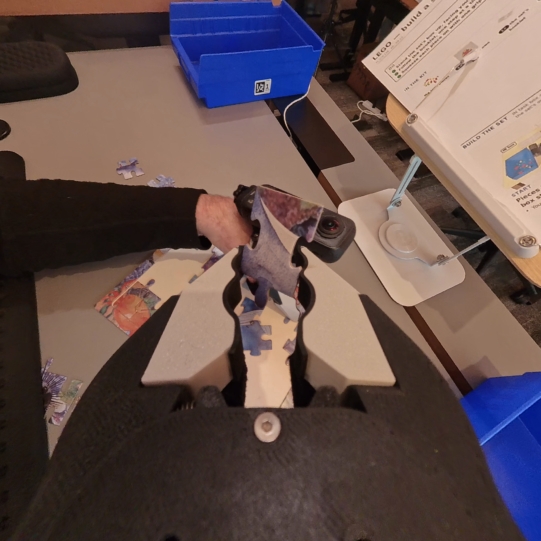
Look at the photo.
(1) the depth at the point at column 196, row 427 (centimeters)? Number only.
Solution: 4.9
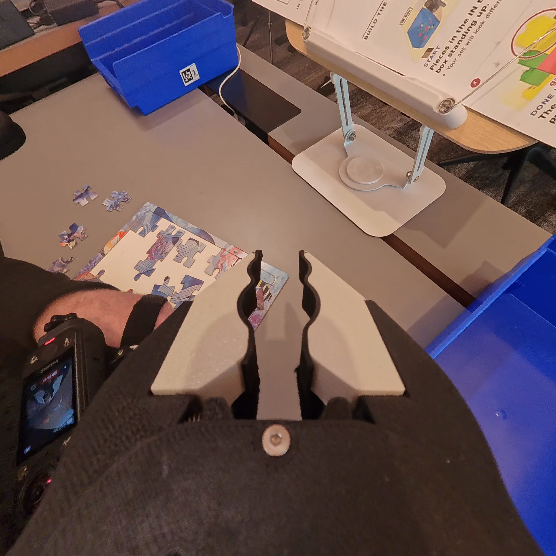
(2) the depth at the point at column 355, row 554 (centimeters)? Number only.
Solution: 3.7
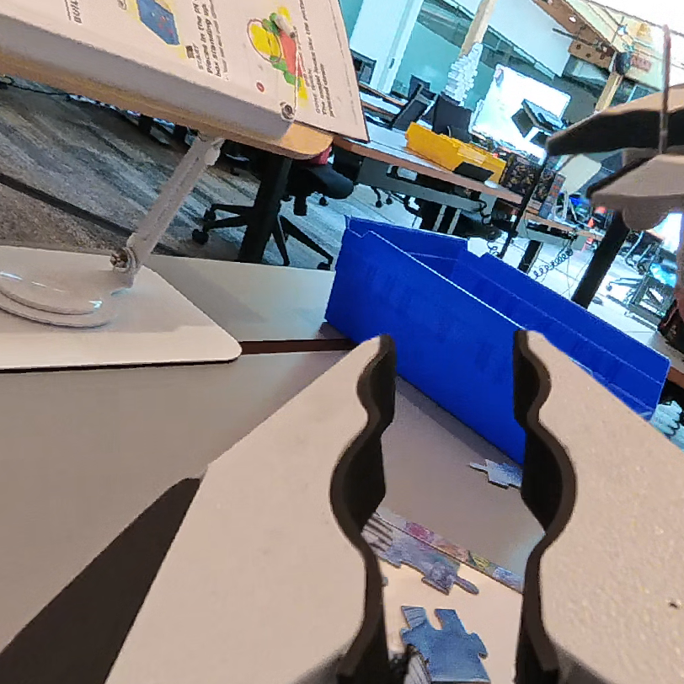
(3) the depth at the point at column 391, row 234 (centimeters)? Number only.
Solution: 69.6
